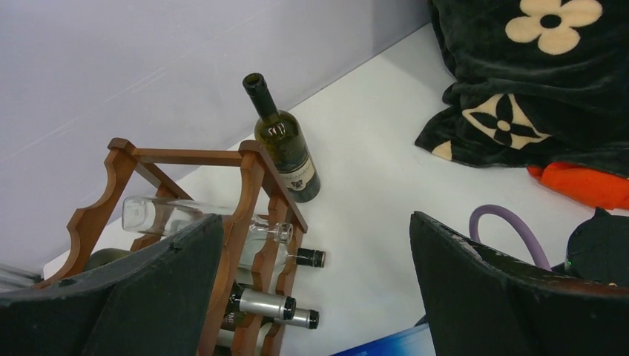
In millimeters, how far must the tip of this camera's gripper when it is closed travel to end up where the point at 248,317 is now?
326

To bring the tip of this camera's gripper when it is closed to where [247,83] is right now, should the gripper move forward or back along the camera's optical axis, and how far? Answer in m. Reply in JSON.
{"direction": "forward", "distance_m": 0.275}

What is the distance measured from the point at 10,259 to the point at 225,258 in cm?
60.0

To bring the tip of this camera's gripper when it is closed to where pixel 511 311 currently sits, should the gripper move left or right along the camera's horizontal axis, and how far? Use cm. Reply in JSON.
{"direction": "right", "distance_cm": 4.4}

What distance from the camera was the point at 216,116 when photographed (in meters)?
0.704

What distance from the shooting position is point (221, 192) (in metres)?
0.699

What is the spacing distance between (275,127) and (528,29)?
0.420 m

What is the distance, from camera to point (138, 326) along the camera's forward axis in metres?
0.078

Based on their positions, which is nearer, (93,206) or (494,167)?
(93,206)

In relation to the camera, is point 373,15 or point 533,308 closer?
point 533,308

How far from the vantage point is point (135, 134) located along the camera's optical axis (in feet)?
2.049

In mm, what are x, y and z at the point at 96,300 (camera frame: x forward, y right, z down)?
(64, -45, 24)

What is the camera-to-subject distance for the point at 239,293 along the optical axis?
41.1cm

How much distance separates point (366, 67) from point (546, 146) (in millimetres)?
443

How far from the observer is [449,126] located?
2.138 feet

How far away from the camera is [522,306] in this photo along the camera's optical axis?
2.61 inches

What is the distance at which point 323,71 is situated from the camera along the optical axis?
79.5cm

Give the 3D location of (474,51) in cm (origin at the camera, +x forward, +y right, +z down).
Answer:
(57.6, 28.0, -23.1)

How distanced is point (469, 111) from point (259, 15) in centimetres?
43.8

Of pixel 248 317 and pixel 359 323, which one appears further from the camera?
pixel 359 323

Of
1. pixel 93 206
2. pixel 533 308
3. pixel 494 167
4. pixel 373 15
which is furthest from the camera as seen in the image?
pixel 373 15

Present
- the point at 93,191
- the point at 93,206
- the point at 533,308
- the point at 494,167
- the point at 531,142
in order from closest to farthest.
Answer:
the point at 533,308 → the point at 93,206 → the point at 531,142 → the point at 494,167 → the point at 93,191

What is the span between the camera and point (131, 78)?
55.6cm

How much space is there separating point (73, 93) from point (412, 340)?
2.034ft

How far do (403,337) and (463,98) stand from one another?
1.518ft

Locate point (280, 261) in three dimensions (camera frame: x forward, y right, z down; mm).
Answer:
(546, -67, 140)

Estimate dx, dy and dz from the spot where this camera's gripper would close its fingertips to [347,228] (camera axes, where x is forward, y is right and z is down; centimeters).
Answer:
(45.2, 5.4, 7.3)
